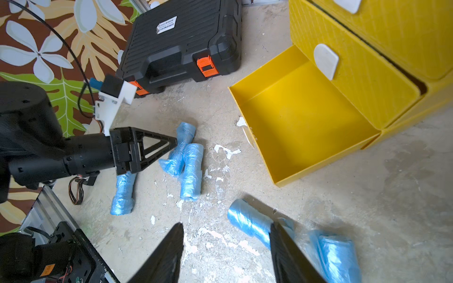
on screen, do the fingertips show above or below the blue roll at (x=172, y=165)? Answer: In the picture, the fingertips are below the blue roll at (x=172, y=165).
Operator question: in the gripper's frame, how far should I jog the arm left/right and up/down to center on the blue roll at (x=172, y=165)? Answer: Aligning the claw with the blue roll at (x=172, y=165) in the gripper frame takes 11.3 centimetres left and 10.2 centimetres down.
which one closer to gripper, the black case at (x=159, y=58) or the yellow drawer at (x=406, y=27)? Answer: Of the black case and the yellow drawer at (x=406, y=27), the manipulator's fingertips sit nearer to the yellow drawer.
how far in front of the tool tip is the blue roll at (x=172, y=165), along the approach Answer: Projected onto the approach axis, the distance from the fingertips to the blue roll at (x=172, y=165) comes to 21.0 centimetres.
